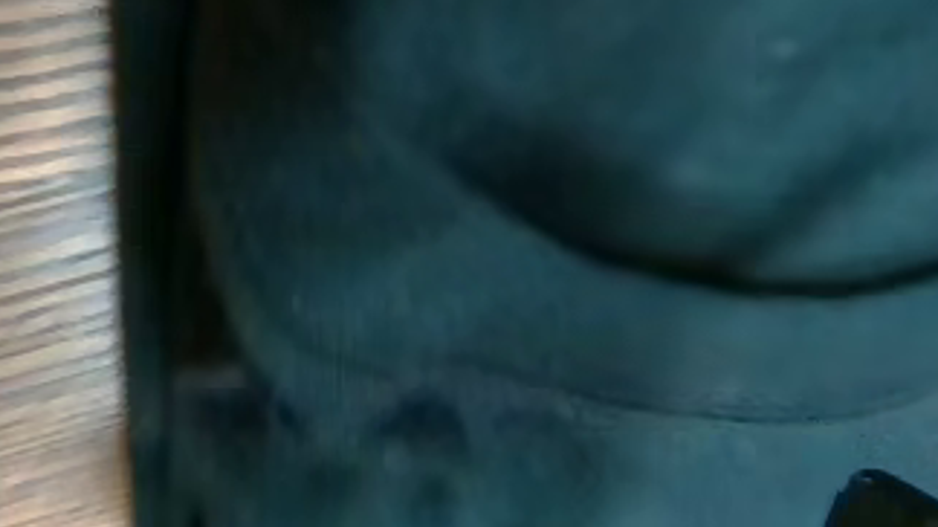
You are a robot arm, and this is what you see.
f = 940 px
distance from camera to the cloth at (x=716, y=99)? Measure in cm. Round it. roughly 15 cm
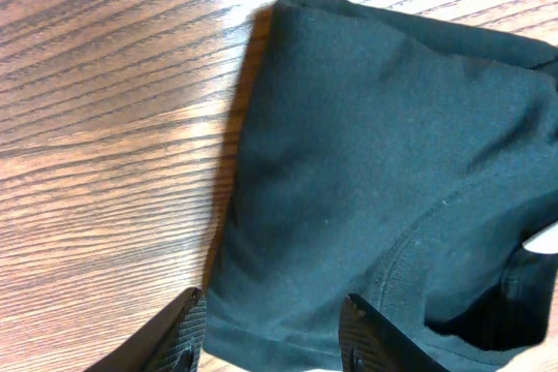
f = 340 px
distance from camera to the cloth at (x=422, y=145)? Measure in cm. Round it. roughly 16 cm
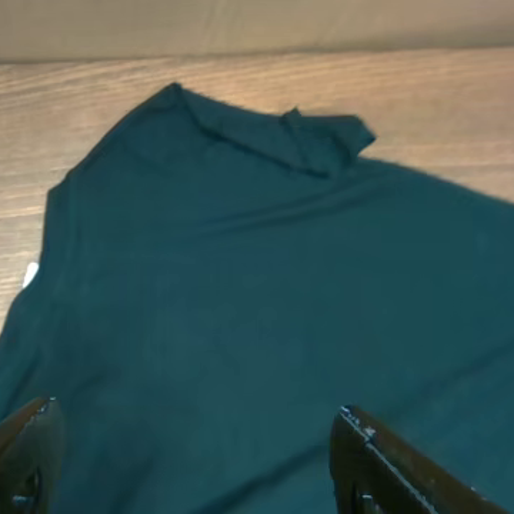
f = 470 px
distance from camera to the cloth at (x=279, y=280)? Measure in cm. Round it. roughly 44 cm
